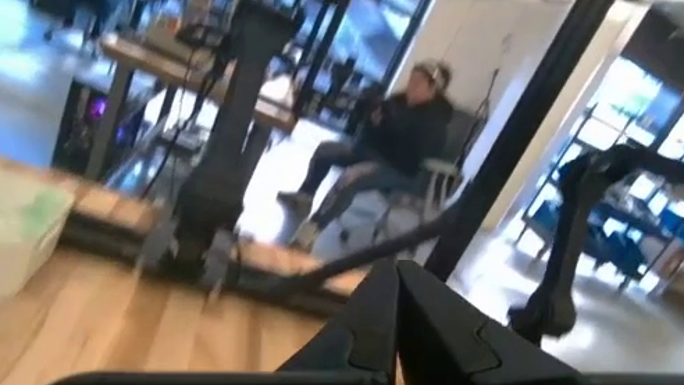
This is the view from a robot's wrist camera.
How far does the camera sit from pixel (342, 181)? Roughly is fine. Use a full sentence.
Looking through the camera, pixel (342, 181) is about 116 in away.
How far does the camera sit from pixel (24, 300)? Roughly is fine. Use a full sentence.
Looking through the camera, pixel (24, 300) is about 20 in away.
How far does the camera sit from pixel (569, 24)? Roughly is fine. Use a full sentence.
Looking through the camera, pixel (569, 24) is about 23 in away.
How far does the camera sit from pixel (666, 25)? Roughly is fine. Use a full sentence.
Looking through the camera, pixel (666, 25) is about 171 in away.
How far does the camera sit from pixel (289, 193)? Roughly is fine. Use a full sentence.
Looking through the camera, pixel (289, 193) is about 121 in away.
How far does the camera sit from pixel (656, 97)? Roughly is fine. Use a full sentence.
Looking through the camera, pixel (656, 97) is about 175 in away.
